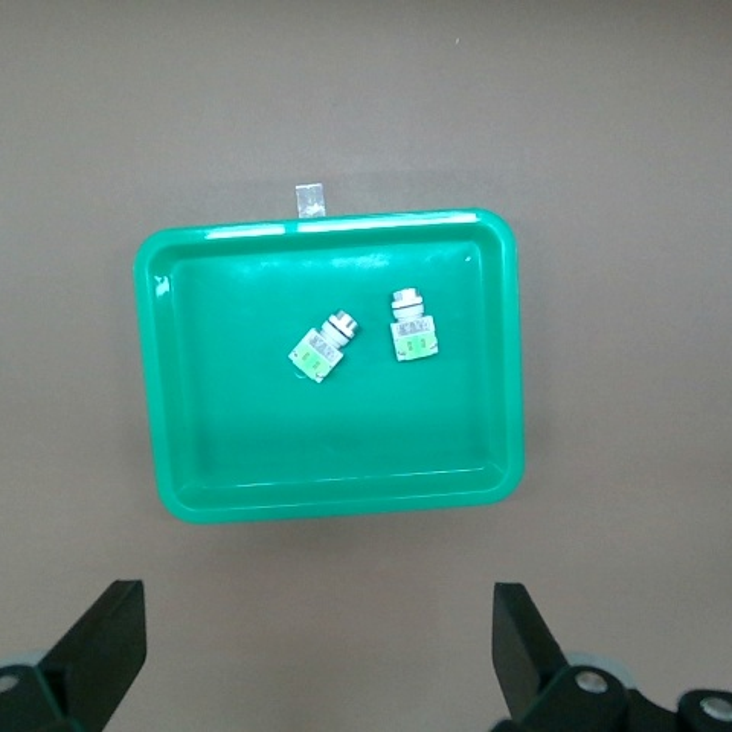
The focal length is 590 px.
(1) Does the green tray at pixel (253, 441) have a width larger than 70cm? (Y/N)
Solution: N
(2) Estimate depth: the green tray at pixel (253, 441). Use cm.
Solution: 55.1cm
